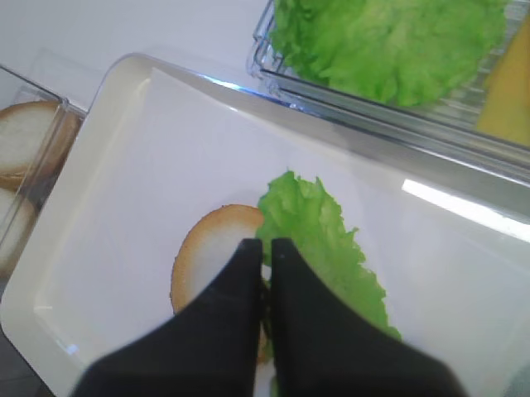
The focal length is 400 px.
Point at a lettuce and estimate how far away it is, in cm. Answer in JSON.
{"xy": [402, 53], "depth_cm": 21.4}
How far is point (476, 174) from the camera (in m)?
0.20
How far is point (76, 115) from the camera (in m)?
0.34
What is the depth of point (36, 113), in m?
0.37
